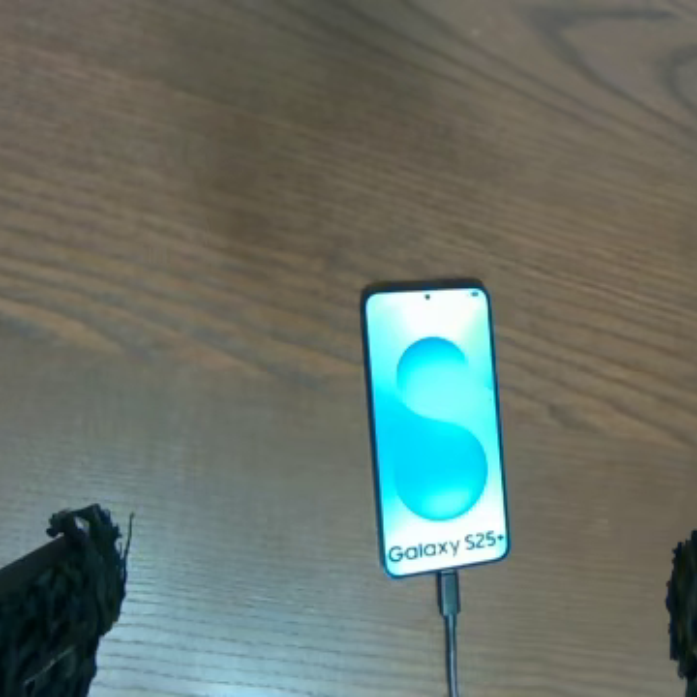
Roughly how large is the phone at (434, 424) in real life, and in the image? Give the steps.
Actual size ≈ 16.2 cm
Opposite edges: (423, 282), (445, 567)
Apparent size = sqrt((445 - 423)^2 + (567 - 282)^2) = 286 px
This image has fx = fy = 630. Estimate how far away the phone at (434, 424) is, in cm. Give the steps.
Distance = focal length * actual size / apparent size = 630 * 16.2 / 286 = 35.7 cm
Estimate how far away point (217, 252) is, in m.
0.333
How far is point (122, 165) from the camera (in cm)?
32.2
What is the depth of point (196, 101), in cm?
33.4
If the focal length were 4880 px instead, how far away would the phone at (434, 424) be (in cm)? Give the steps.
Distance = focal length * actual size / apparent size = 4880 * 16.2 / 286 = 276.4 cm
